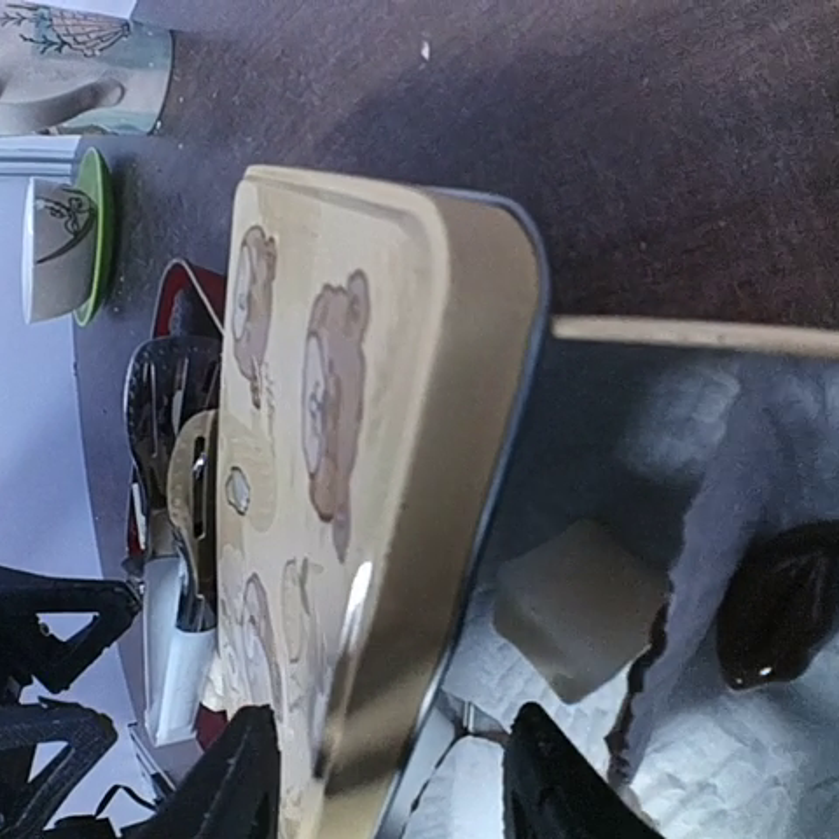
When the white cube @ (x=572, y=603) is moved to the lid @ (x=320, y=402), does it go right or left in the photo? left
Which way does the lid @ (x=320, y=402) have to go in the picture to reach the white cube @ (x=572, y=603)? Up or down? down
